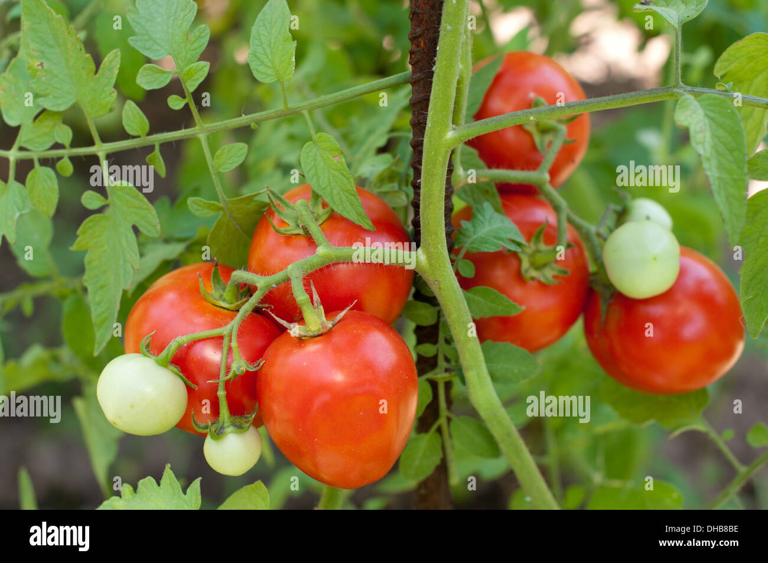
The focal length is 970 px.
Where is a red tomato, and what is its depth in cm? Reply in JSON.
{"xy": [341, 400], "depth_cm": 37.8}
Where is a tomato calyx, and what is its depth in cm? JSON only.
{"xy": [293, 214], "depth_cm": 41.0}
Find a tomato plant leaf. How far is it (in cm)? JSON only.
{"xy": [114, 253], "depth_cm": 41.4}
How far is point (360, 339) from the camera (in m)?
0.39
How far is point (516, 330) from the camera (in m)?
0.48
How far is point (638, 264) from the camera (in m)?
0.46
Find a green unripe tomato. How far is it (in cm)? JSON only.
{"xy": [140, 396], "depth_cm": 37.3}
